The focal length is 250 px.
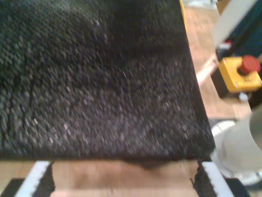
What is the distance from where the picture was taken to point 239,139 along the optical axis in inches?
15.83

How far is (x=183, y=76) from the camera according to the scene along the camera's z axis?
440 millimetres

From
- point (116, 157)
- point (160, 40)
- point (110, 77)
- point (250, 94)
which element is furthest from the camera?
point (250, 94)

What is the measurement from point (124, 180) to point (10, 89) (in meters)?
0.227

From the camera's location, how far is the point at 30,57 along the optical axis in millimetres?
393

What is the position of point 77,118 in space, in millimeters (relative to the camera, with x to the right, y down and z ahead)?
(-76, 25, 355)

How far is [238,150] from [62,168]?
0.288 m

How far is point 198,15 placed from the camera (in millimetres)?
680

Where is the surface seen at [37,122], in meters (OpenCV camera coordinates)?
(-0.128, 0.030, 0.343)

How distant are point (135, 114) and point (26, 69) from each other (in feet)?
0.585

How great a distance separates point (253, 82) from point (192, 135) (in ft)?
0.716

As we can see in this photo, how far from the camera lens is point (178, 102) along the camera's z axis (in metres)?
0.402

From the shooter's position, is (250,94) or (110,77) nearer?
(110,77)

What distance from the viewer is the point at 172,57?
459 millimetres

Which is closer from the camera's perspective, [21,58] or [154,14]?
[21,58]

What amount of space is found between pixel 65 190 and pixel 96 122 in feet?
0.414

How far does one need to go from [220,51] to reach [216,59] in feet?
0.077

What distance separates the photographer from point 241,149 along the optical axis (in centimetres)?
40.1

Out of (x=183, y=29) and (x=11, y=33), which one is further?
(x=183, y=29)

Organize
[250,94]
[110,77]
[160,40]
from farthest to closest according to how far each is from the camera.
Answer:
[250,94] > [160,40] > [110,77]

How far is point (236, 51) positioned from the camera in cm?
60.8

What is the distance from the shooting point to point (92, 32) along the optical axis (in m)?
0.447

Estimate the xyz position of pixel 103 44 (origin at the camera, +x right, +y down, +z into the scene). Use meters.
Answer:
(-0.048, -0.098, 0.438)
